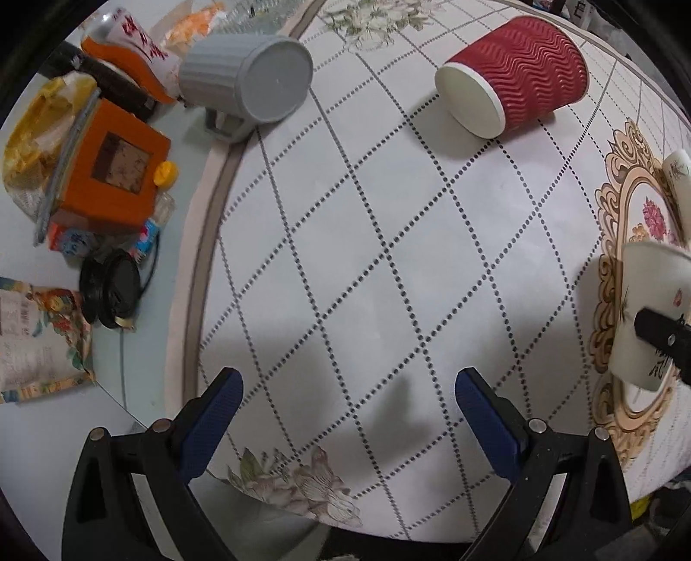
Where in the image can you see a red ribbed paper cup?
[514, 76]

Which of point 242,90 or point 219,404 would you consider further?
point 242,90

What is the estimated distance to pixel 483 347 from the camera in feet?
0.50

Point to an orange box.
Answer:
(108, 173)

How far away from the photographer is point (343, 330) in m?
0.17

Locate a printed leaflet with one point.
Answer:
(39, 341)

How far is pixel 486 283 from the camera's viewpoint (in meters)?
0.15

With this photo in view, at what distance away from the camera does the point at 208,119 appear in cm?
19.7

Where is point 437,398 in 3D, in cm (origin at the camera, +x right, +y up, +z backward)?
(5.9, -7.0, -15.7)

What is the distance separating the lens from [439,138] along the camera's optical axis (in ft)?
0.54

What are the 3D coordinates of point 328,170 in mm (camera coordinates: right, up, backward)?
(-13, 90, -181)

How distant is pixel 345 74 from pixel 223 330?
0.25m

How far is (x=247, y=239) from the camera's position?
0.628 feet

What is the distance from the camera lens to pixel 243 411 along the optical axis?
0.609ft

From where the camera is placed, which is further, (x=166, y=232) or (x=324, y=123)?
(x=166, y=232)

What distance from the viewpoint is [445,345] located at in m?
0.16

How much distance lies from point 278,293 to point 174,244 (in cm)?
13.4

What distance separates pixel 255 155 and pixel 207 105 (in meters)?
0.07

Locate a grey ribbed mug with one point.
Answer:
(248,82)

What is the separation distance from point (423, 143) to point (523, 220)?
0.09m
